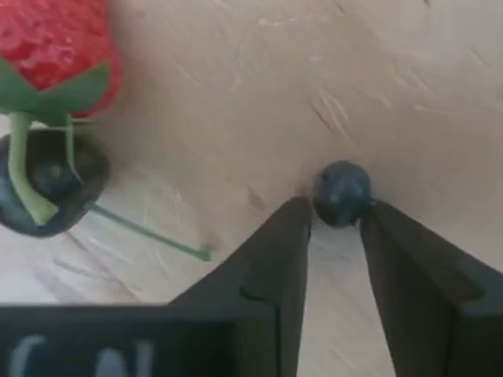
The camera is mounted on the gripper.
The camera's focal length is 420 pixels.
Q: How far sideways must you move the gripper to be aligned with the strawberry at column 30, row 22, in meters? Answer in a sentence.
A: I need to move sideways to line up with the strawberry at column 30, row 22, and the move is 0.062 m to the left.
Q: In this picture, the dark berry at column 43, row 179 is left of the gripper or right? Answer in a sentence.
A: With respect to the fingers, the dark berry at column 43, row 179 is located on the left.
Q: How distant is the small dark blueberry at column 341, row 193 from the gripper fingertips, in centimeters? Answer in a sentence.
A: The distance separating the small dark blueberry at column 341, row 193 from the fingertips is 1.1 cm.
